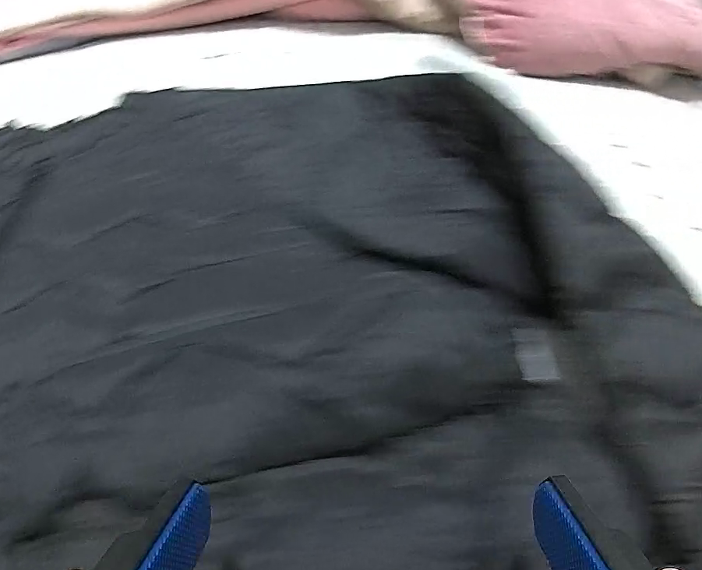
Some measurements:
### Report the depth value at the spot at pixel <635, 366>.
17.7 centimetres

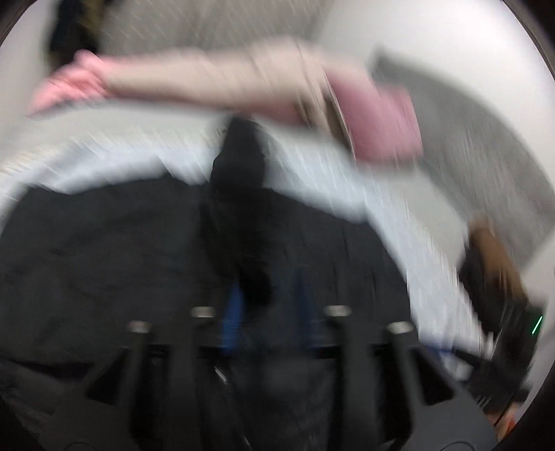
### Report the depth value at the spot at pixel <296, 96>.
57.8 centimetres

